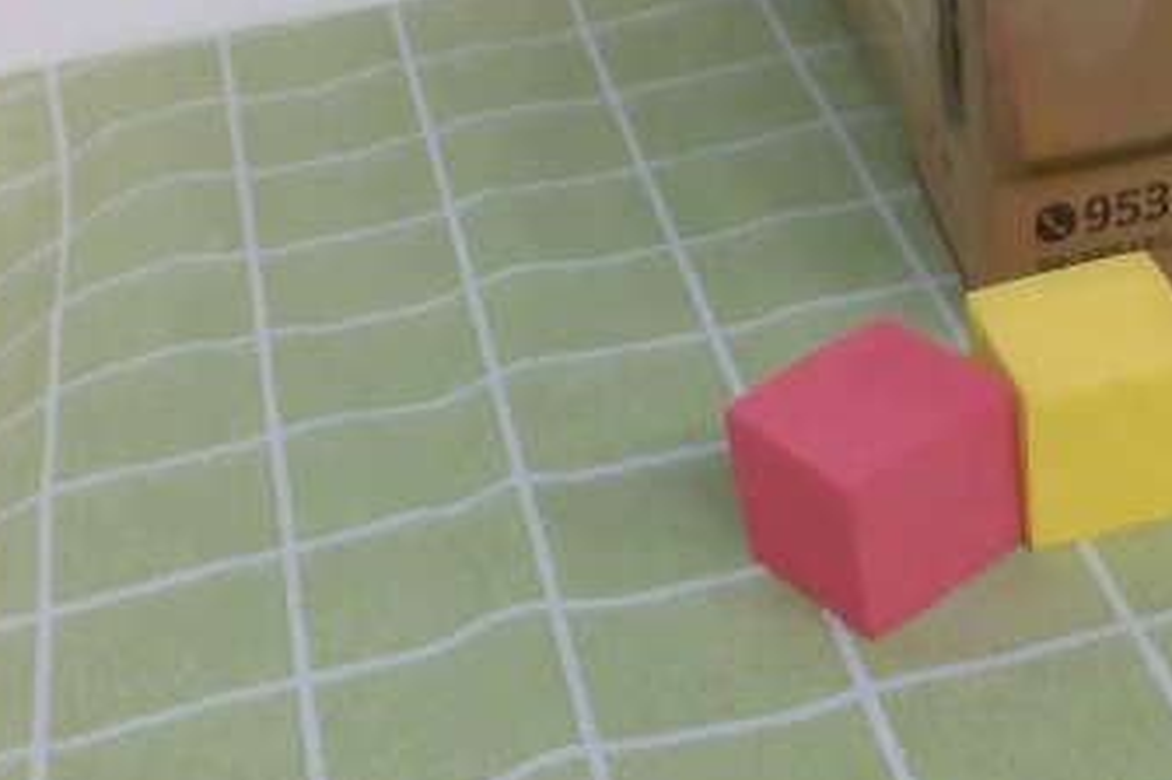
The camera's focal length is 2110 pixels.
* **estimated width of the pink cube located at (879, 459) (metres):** 0.060
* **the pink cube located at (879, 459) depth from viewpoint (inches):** 14.8
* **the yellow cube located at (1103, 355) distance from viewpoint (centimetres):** 39.0
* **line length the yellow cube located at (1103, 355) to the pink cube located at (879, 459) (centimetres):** 4.9
